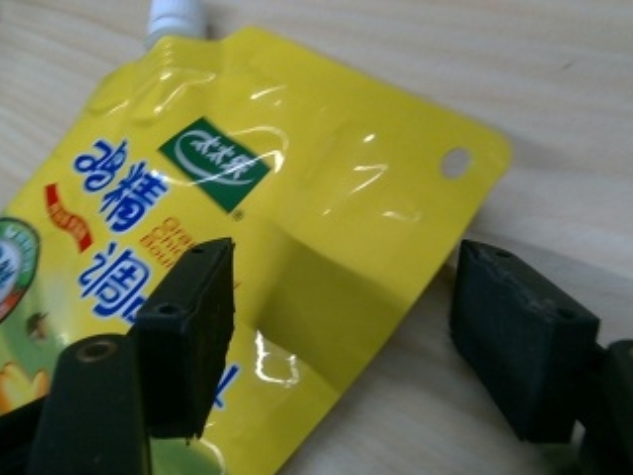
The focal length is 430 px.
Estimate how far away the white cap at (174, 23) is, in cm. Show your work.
Physical size ~ 2.0 cm
Opposite edges: (149, 23), (206, 23)
Size in the image = 206 - 149 = 57 px
Depth = focal length * physical size / size in the image = 430 * 2.0 / 57 = 15.1 cm
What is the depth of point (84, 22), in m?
0.198
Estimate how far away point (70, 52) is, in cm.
19.6
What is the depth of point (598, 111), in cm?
10.7
